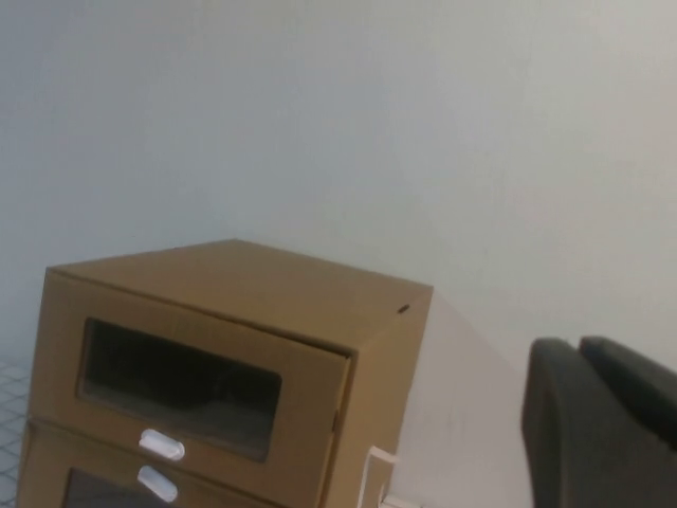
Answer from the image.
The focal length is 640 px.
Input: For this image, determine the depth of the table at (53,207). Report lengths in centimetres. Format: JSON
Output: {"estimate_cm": null}
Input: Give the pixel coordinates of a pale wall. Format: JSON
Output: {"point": [423, 127]}
